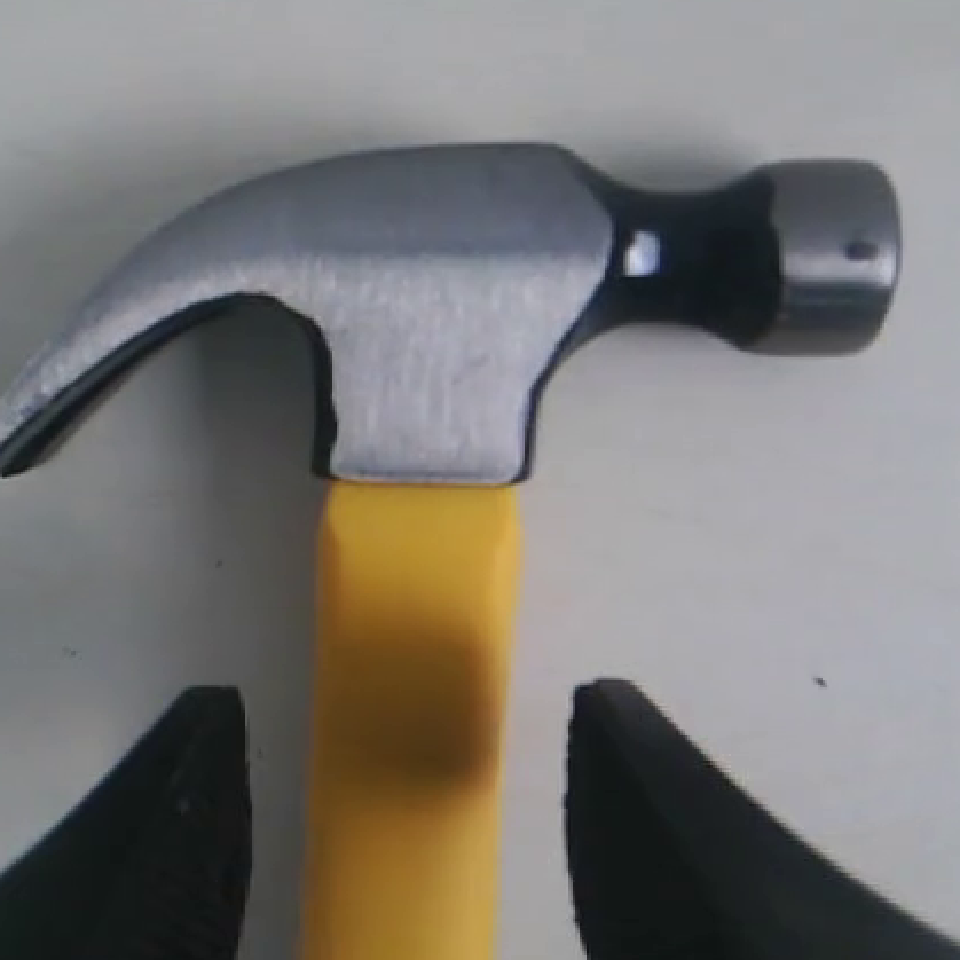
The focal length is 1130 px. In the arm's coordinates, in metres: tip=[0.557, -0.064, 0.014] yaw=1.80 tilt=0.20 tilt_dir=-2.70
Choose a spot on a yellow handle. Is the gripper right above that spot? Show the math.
Yellow handle: at (413, 727)
Going straight down, the gripper lands at: (412, 749)
Error right in the image ≈ 0.000 m
Error up in the image ≈ 0.003 m
Image right, in the arm's axes = (cos(yaw), sin(yaw)) = (cos(1.80), sin(1.80)) = (-0.227, 0.974)
Image up, in the arm's axes = (-sin(yaw), cos(yaw)) = (-0.974, -0.227)
Move = error right · image right + error up · image up = 0.000 · (-0.227, 0.974) + 0.003 · (-0.974, -0.227) = (-0.003, -0.001) m
Target = tip + move = (0.557, -0.064) + (-0.003, -0.001) = (0.554, -0.065) m
Distance to move = √((-0.003)² + (-0.001)²) = 0.003 m
Lined up (within 0.02 m)? 0.003 < 0.02, so yes
